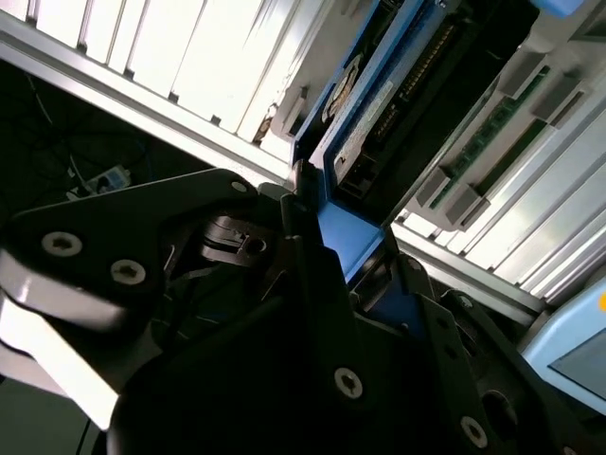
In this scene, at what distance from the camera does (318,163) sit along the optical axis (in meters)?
0.164

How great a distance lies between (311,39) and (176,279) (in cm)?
25.9

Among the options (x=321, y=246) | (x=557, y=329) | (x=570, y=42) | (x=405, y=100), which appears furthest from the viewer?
(x=557, y=329)

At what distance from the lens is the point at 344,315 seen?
0.266 feet

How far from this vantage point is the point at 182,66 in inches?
12.16

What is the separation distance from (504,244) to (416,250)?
0.294ft

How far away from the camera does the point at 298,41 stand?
0.974 feet

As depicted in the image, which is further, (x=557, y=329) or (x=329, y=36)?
(x=557, y=329)

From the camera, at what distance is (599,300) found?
1.216 ft

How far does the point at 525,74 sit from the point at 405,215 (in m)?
0.154

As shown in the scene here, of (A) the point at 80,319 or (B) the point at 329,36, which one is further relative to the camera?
(B) the point at 329,36

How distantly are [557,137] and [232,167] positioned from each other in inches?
11.56

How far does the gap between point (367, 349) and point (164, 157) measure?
1.257 meters

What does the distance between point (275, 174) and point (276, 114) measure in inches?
2.27

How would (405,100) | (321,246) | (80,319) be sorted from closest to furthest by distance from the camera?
(80,319)
(321,246)
(405,100)

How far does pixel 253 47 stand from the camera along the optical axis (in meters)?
0.300

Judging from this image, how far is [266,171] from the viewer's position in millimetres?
353

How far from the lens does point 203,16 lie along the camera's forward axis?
29.0cm

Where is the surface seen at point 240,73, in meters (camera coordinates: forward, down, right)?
(0.310, -0.126, -0.051)

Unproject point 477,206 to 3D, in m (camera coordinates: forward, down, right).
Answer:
(0.334, -0.017, 0.158)

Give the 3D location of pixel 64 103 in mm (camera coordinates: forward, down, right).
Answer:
(1149, -378, -734)

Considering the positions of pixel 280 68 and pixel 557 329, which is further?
pixel 557 329

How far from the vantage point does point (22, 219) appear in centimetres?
6.7
